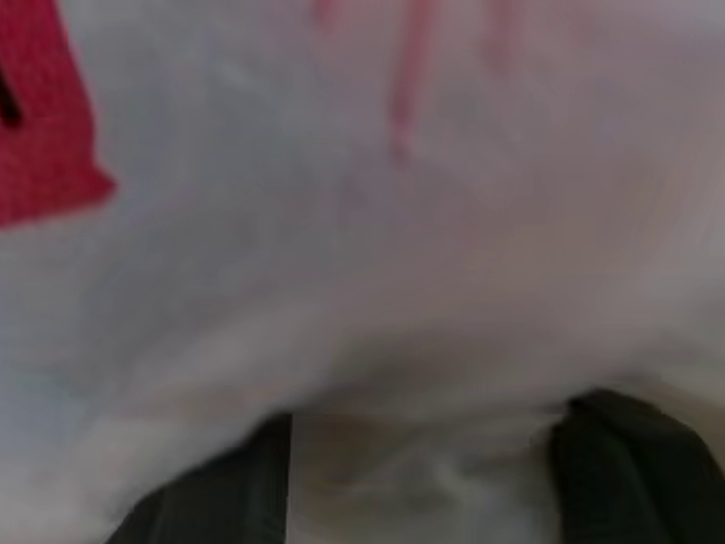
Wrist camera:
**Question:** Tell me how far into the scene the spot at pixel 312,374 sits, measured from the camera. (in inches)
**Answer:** 3.1 in

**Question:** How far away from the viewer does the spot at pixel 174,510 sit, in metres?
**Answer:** 0.070 m

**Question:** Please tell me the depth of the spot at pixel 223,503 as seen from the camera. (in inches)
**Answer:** 2.8 in

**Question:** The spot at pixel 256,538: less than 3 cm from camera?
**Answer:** no

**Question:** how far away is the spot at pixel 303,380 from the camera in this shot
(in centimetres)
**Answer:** 8.0 cm

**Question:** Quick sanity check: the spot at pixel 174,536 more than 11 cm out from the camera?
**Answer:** no

